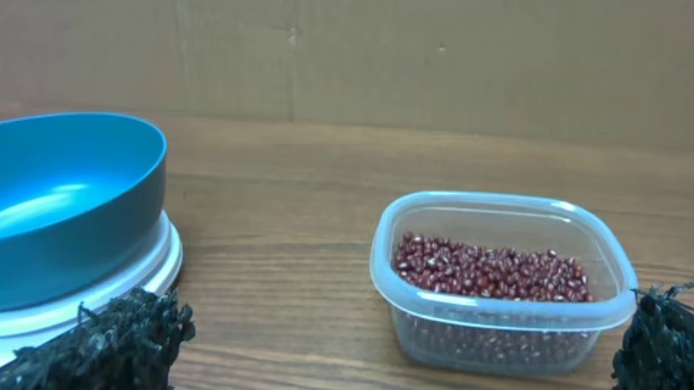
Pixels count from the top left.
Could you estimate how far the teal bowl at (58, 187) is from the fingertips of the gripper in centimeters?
38.5
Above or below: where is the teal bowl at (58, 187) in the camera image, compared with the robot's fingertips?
above
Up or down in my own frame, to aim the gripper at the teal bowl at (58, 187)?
down
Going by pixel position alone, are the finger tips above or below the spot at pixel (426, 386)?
above
